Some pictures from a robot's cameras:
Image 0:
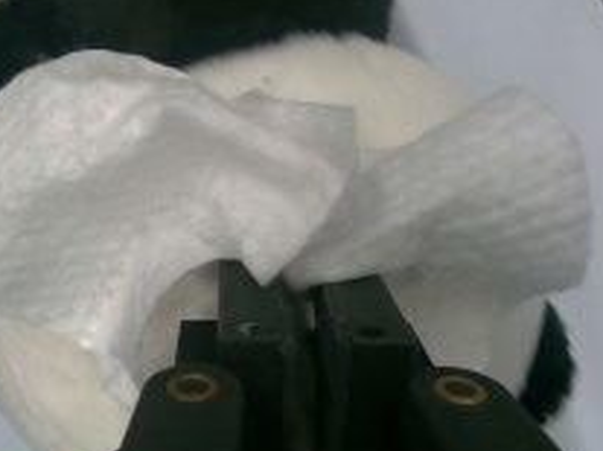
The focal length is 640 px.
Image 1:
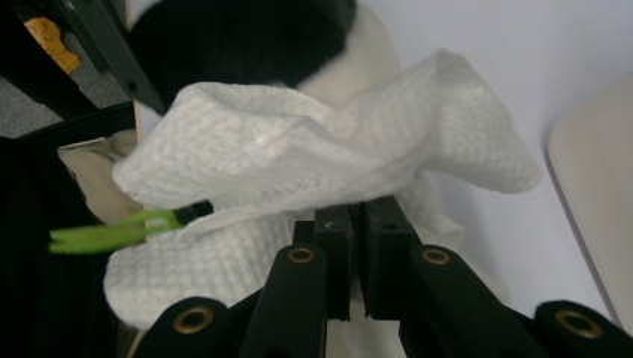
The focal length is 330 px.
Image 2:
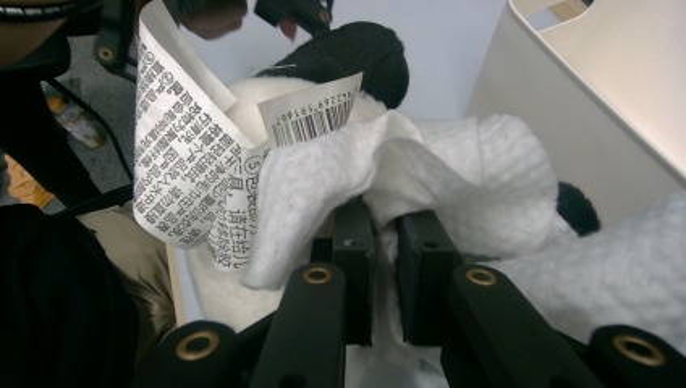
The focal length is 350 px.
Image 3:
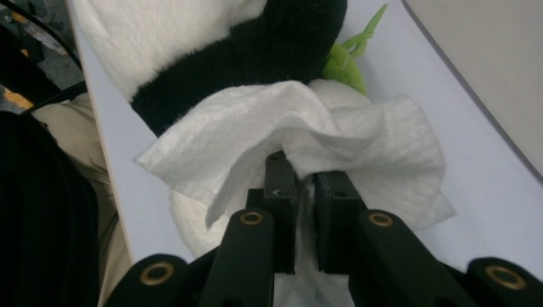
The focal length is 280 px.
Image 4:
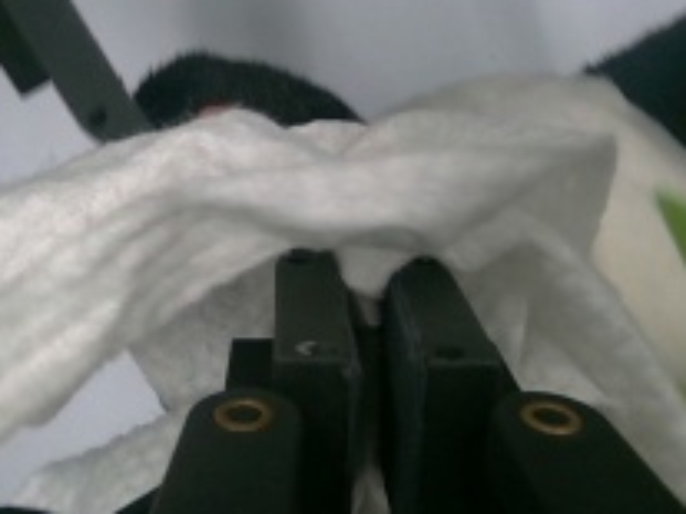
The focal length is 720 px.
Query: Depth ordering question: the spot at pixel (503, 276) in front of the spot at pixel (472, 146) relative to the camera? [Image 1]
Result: no
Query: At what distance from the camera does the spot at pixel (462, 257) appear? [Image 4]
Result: 10.3 cm
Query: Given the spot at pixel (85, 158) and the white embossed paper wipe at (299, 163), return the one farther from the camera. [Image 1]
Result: the spot at pixel (85, 158)
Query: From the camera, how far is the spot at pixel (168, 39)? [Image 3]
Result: 11.8 cm
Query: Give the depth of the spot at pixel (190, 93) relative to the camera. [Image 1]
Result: 8.4 cm
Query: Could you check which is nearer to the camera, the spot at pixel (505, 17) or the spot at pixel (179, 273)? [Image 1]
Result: the spot at pixel (179, 273)
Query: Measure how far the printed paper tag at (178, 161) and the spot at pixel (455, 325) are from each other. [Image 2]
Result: 9.1 cm
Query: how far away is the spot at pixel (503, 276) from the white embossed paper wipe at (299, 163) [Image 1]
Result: 20.7 cm
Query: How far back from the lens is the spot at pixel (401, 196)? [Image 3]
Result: 9.7 cm
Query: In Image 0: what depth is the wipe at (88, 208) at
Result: 8.6 cm
